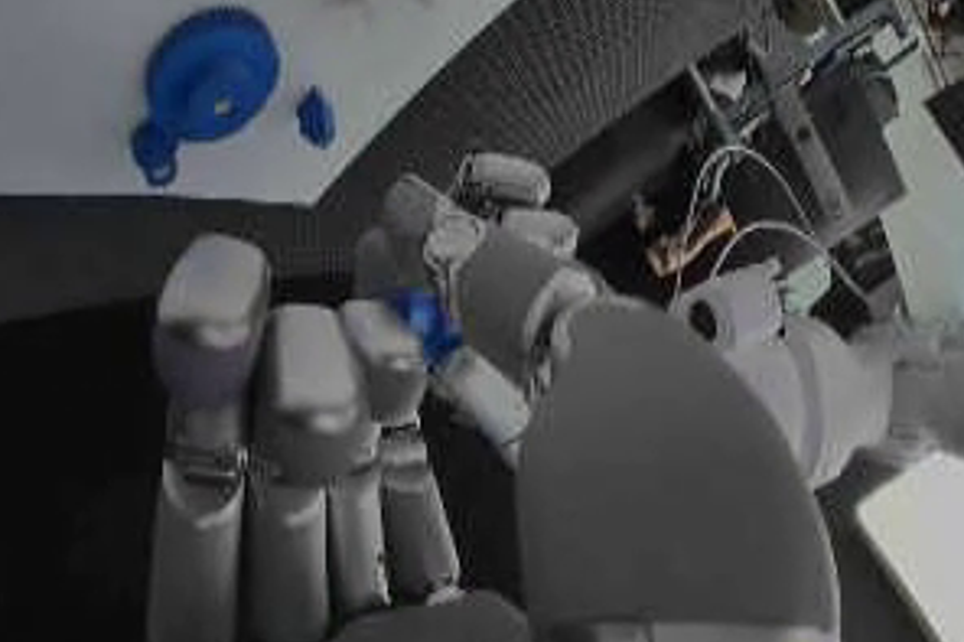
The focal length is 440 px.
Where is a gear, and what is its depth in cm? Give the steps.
Position in the image: (213, 70)
Endpoints: (211, 8), (211, 141)
Apparent size = 141 - 8 = 133 px
Physical size ~ 4.9 cm
Depth = focal length * physical size / apparent size = 440 * 4.9 / 133 = 16.2 cm
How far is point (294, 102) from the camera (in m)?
0.23
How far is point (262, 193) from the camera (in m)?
0.28
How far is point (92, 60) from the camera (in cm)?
12.2
